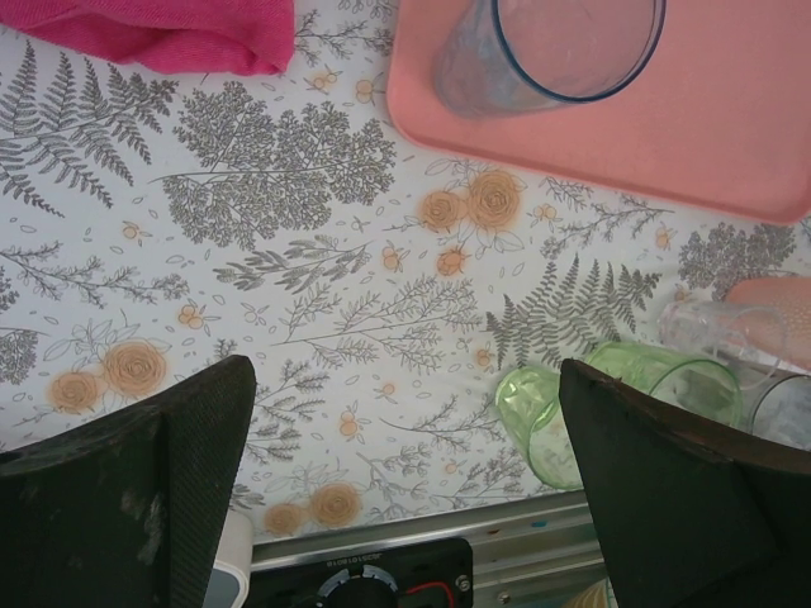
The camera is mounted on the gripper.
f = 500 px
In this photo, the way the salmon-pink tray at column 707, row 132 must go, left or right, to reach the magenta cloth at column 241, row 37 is left.
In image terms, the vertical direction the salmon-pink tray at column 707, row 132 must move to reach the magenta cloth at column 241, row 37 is up.
